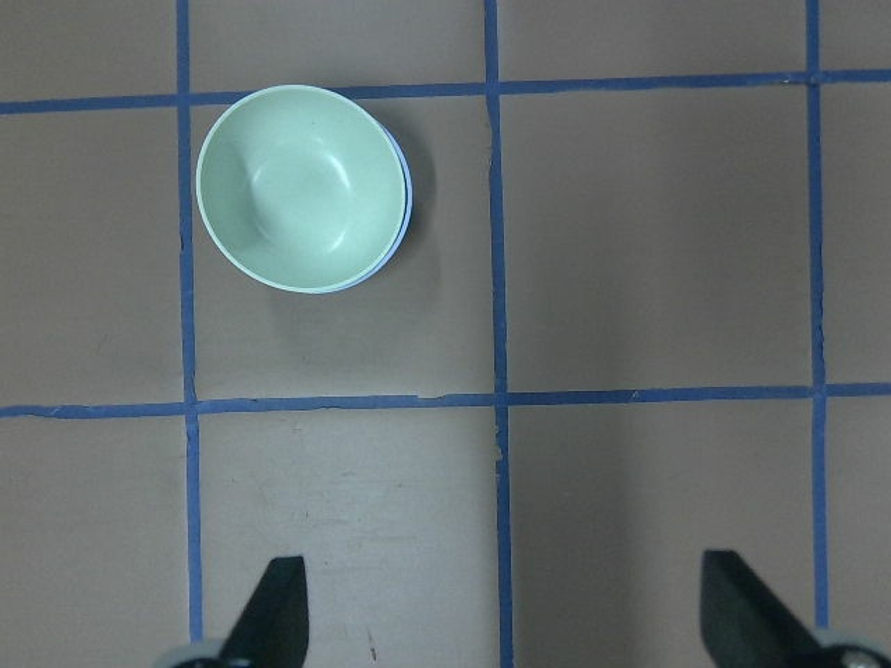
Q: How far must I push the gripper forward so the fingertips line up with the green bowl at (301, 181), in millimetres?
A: 349
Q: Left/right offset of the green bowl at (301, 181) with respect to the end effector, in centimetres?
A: left 12.8
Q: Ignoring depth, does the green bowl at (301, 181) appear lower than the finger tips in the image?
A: no
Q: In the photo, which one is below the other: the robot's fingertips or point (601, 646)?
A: point (601, 646)
